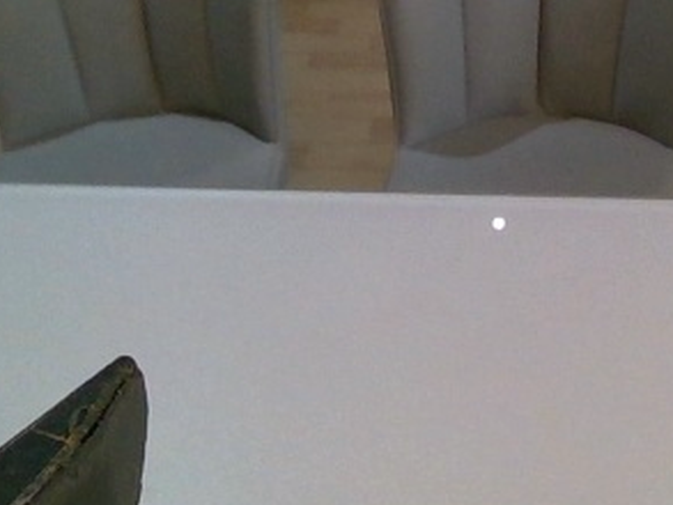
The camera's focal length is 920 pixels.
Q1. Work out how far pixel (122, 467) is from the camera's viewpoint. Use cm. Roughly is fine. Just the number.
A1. 10

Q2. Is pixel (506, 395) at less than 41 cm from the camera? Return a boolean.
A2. False

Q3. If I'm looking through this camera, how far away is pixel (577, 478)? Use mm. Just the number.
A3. 528

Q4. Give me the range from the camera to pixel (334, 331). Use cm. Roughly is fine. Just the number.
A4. 66

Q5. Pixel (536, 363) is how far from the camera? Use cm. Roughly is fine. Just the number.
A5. 61

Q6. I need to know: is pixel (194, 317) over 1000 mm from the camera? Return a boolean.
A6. False

